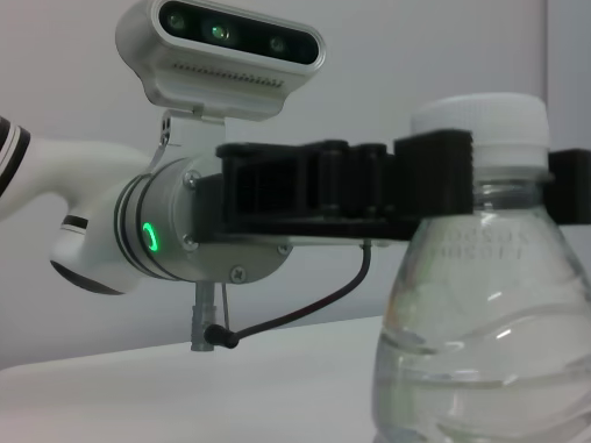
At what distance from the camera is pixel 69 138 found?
70.2 cm

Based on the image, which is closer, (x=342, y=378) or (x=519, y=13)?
(x=342, y=378)

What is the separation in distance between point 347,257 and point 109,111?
0.296 metres

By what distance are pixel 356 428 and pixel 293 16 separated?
0.406 meters

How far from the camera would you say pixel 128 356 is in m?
0.723

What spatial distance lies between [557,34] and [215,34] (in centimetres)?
58.9

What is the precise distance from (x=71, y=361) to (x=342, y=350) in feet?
0.896

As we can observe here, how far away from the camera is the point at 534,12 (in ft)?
2.465

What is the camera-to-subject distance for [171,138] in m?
0.292

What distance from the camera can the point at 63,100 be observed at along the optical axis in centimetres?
69.5

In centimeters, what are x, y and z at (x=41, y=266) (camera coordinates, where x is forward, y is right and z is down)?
(72.4, -25.6, 4.6)

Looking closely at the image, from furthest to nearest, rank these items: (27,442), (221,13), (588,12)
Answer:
(588,12) → (27,442) → (221,13)

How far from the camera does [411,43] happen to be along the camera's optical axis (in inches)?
29.09

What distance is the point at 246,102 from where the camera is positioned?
0.293 metres

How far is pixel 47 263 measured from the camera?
0.724 metres

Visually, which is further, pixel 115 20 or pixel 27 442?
pixel 115 20

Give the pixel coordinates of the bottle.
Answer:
[503,368]

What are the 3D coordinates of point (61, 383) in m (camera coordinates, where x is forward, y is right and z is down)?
(0.673, -0.219, 0.151)
